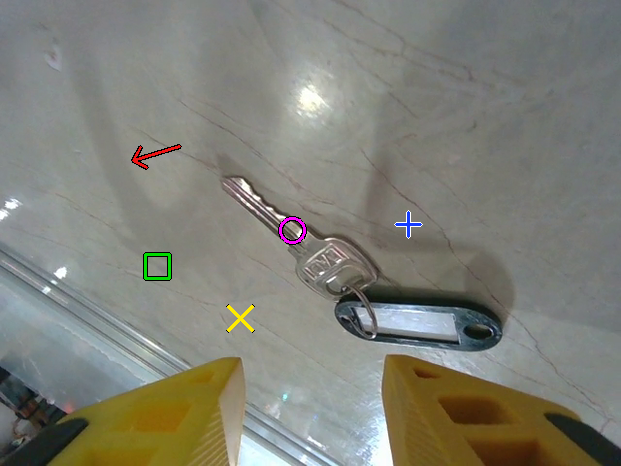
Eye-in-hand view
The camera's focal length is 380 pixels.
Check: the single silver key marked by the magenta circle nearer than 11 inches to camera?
Yes.

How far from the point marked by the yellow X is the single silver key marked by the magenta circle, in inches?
roughly 3 inches

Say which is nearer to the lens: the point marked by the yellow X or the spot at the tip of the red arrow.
Pretty sure it's the spot at the tip of the red arrow.

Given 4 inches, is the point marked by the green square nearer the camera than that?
No.

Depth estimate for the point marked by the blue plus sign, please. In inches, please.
It's roughly 4 inches from the lens.

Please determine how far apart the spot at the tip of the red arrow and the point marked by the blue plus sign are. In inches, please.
4 inches

